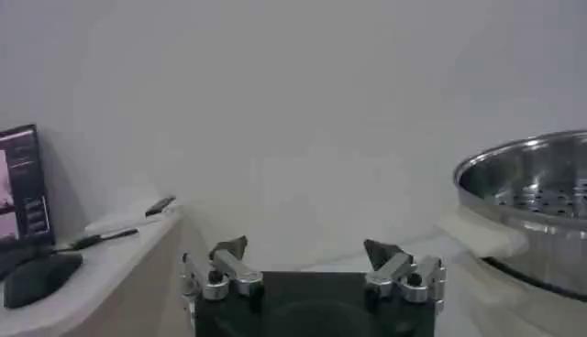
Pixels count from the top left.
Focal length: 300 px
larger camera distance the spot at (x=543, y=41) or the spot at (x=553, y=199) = spot at (x=543, y=41)
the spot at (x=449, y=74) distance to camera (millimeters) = 584
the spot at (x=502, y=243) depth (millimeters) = 278
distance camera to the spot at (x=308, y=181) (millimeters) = 646
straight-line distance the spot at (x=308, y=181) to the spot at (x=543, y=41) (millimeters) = 515
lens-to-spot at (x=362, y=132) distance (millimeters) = 617
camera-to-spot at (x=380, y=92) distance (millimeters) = 598
